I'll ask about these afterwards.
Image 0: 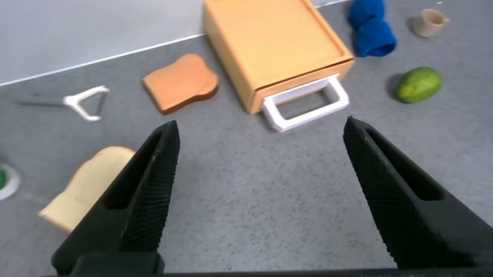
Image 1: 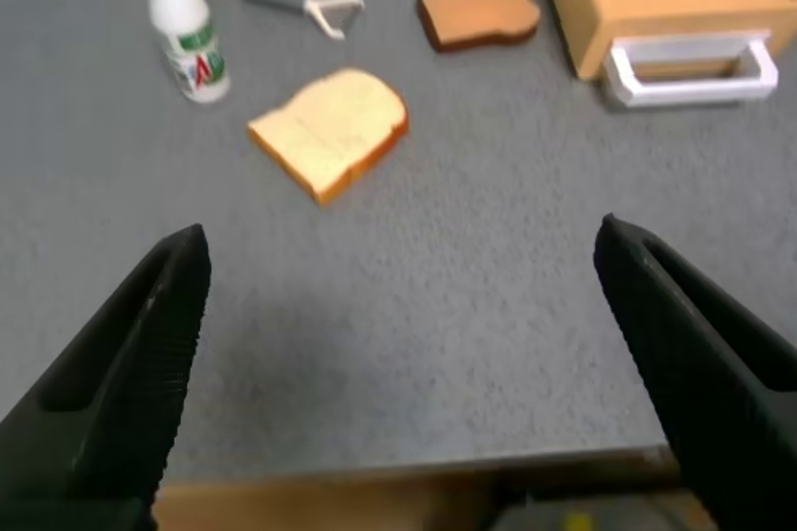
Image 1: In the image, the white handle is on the right.
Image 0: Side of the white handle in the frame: right.
